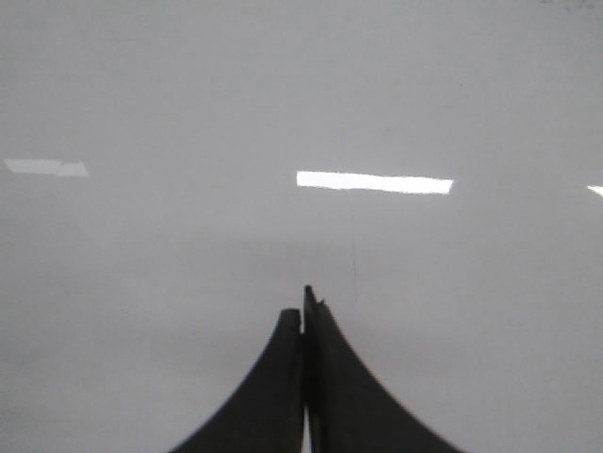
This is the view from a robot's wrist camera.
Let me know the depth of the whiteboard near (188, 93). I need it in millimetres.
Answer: 319 millimetres
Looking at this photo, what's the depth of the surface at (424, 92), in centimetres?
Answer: 31 centimetres
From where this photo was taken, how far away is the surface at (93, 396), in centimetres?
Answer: 34 centimetres
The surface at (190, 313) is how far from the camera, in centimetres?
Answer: 32 centimetres
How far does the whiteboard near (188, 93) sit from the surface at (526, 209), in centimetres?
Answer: 24 centimetres
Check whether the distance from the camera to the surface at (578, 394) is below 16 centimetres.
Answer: No
